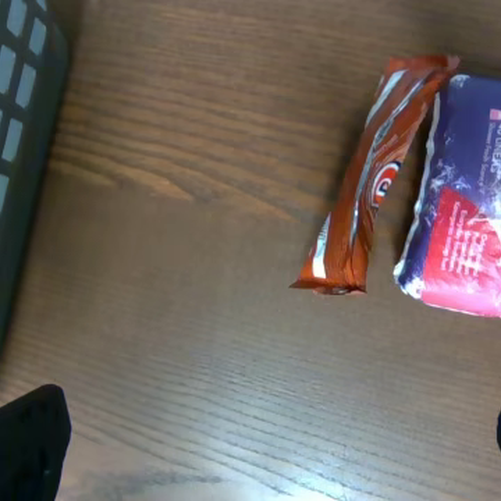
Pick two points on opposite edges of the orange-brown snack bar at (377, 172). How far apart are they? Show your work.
Physical size ≈ 17.3 cm
Edges: (325, 294), (428, 56)
Apparent size = sqrt((428 - 325)^2 + (294 - 56)^2) = 259 px
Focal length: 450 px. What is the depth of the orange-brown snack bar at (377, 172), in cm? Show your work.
Distance = focal length * physical size / apparent size = 450 * 17.3 / 259 = 30.1 cm
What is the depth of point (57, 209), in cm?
34.1
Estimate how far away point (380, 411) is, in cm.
30.0
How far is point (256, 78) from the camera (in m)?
0.331
